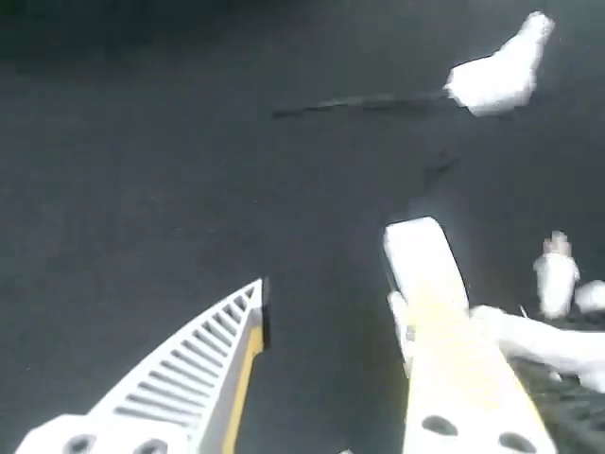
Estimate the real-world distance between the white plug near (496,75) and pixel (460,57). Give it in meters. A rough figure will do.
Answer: Close to 0.05 metres.
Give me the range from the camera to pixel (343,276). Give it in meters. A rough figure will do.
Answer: 0.25 metres or so.
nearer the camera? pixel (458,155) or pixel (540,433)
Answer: Pixel (540,433) is nearer the lens.
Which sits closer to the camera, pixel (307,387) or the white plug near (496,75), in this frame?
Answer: Pixel (307,387) is the nearer one.
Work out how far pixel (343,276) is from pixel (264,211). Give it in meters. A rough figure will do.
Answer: Straight line: 0.07 metres.
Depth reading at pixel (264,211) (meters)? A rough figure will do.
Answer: Somewhere near 0.28 metres.
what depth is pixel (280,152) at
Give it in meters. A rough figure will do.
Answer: Around 0.30 metres.
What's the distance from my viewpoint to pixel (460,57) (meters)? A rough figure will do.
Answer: 0.36 metres.
